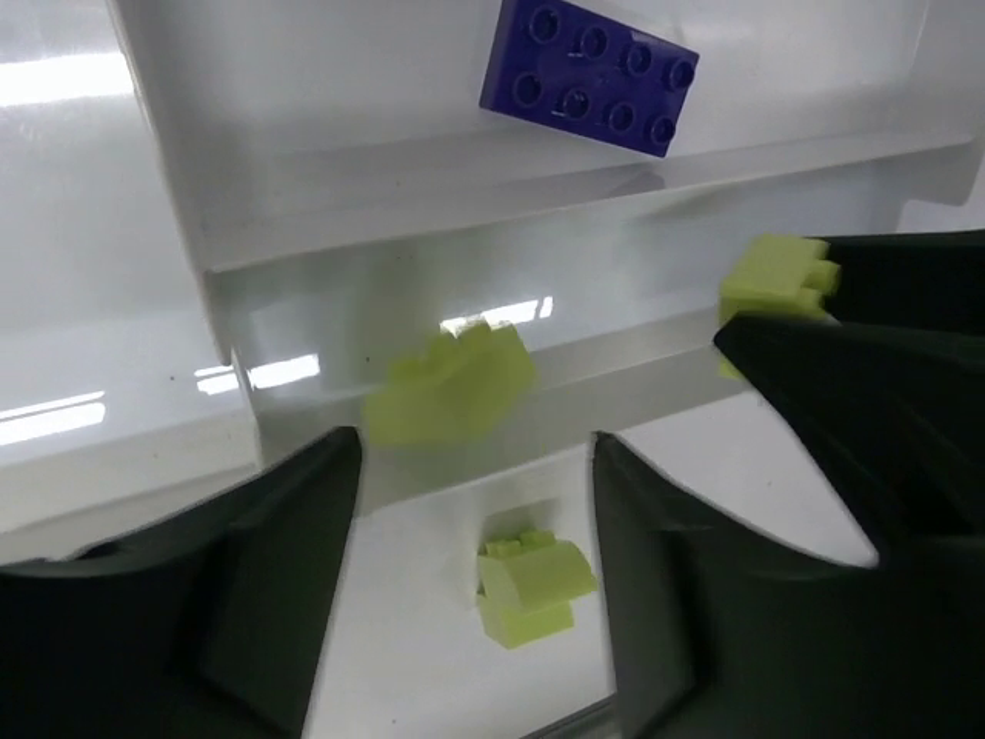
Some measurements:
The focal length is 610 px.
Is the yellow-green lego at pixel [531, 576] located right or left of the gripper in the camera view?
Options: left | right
right
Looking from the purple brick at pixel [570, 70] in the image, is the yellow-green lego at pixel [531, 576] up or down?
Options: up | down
down
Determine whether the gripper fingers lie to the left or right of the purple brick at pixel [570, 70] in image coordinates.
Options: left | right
left
